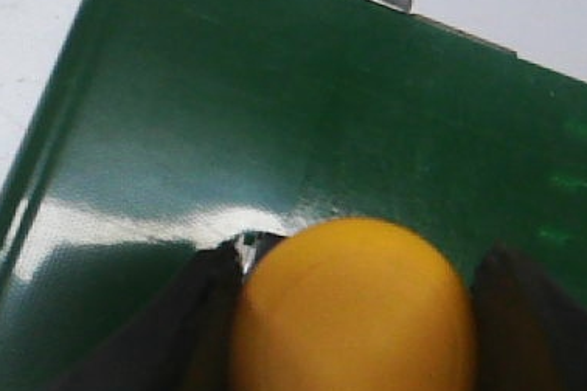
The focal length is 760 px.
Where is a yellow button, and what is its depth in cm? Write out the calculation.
Location: (351, 352)
Edge pixels: (231, 351), (474, 362)
Apparent span = sqrt((474 - 231)^2 + (362 - 351)^2) = 243 px
Actual span: about 3.8 cm
Depth = focal length * actual span / apparent span = 760 * 3.8 / 243 = 11.9 cm
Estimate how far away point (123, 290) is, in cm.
17.4
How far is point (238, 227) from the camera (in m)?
0.183
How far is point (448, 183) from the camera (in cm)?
19.7
